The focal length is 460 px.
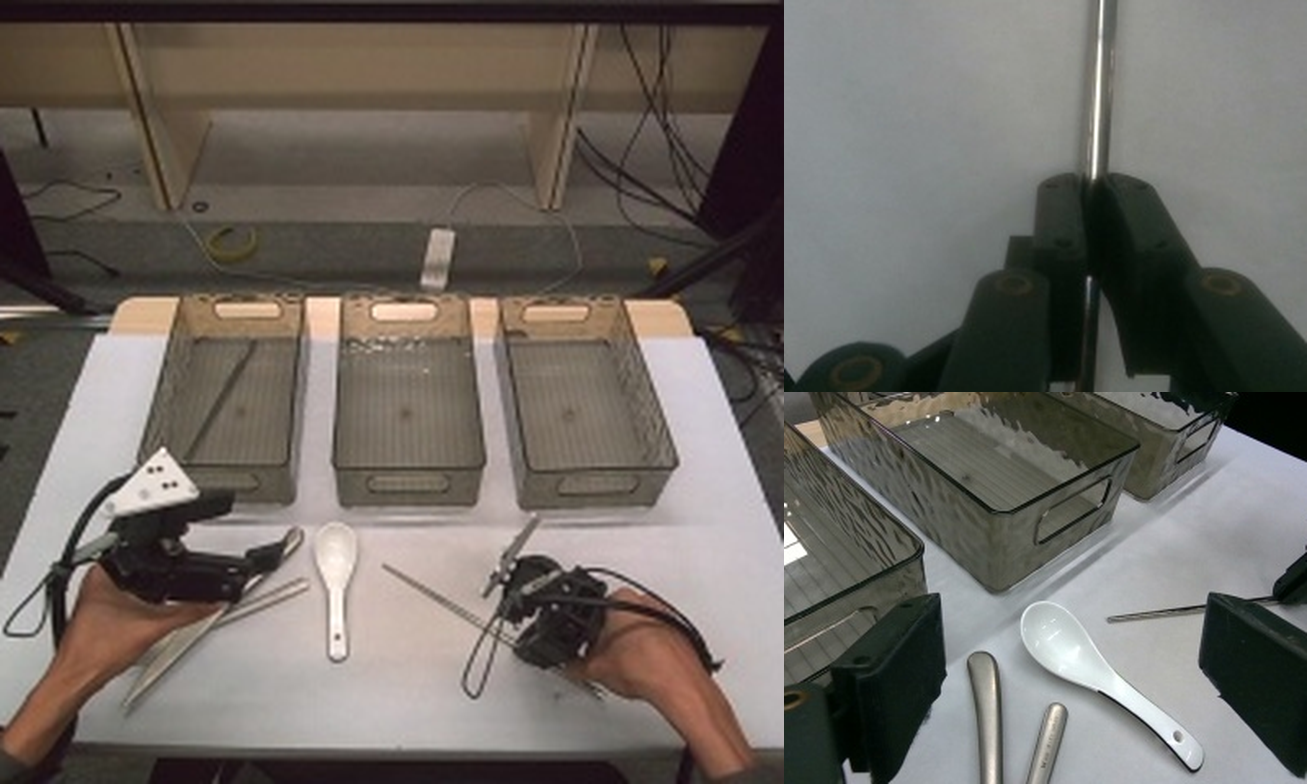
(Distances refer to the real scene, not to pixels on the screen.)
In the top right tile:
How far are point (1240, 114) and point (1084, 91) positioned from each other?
3.7 centimetres

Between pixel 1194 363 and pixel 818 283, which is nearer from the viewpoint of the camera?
pixel 1194 363

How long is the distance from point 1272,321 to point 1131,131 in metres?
0.059

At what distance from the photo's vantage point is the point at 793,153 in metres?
0.110

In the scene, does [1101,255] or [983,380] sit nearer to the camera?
[983,380]

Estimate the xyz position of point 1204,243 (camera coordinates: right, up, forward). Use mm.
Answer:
(39, -11, 111)

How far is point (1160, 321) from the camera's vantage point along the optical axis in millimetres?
72

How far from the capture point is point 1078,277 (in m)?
0.071

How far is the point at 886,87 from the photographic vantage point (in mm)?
107

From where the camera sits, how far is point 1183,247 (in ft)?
0.234

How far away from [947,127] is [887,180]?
0.019 meters

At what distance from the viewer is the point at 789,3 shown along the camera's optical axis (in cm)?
10.5

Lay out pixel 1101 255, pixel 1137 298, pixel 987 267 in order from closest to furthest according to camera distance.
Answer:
pixel 1137 298
pixel 1101 255
pixel 987 267

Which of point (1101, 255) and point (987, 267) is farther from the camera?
point (987, 267)

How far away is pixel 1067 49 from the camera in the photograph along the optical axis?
4.14 inches

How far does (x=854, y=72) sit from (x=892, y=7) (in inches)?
0.69

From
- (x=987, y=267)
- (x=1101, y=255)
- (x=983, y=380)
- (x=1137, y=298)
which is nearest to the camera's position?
(x=983, y=380)

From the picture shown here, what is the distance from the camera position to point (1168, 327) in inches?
2.86

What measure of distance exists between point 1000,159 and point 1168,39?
0.158 feet

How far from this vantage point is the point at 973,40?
0.346 feet

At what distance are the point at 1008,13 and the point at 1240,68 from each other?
5.5 cm

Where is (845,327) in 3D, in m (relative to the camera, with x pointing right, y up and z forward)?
(-0.050, -0.033, 0.116)

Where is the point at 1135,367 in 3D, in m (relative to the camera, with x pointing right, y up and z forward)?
(0.015, -0.028, 0.075)
